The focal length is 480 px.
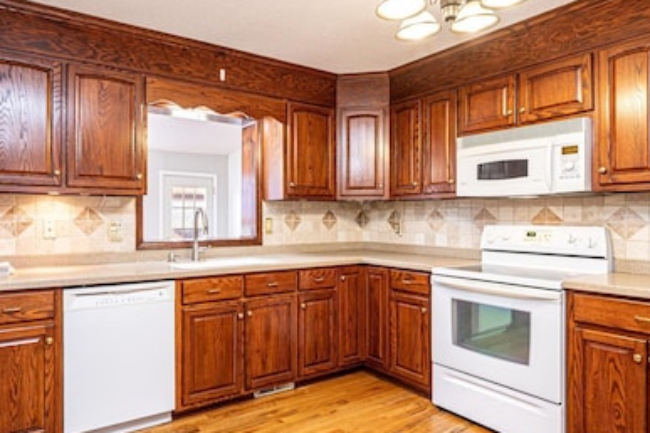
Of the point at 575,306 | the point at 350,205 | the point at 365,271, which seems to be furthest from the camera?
the point at 350,205

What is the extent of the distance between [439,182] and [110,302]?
7.62ft

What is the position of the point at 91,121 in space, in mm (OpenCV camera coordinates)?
(-1374, -557, 2651)

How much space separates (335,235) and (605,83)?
2273 mm

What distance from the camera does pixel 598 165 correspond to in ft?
8.92

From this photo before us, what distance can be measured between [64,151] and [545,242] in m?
2.90

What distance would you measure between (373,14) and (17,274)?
7.96ft

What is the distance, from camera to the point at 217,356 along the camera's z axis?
286 centimetres

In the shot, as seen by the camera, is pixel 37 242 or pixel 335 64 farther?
pixel 335 64

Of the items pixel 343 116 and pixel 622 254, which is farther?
pixel 343 116

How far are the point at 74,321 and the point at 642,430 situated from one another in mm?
2676

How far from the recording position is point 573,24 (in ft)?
9.13

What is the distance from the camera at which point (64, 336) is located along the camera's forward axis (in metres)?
2.28

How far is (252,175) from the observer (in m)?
3.68

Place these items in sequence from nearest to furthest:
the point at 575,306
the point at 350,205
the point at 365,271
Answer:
1. the point at 575,306
2. the point at 365,271
3. the point at 350,205

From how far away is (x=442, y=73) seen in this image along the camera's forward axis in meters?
3.46

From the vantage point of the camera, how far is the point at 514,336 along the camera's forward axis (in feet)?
8.87

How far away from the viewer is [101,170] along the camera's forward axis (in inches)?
106

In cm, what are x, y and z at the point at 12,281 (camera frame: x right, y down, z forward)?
(-151, 31, 214)

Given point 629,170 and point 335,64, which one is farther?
point 335,64

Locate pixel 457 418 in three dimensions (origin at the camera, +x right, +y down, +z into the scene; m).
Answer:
(0.76, 1.20, 2.94)

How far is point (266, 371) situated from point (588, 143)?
230 cm

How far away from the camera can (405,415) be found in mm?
2940
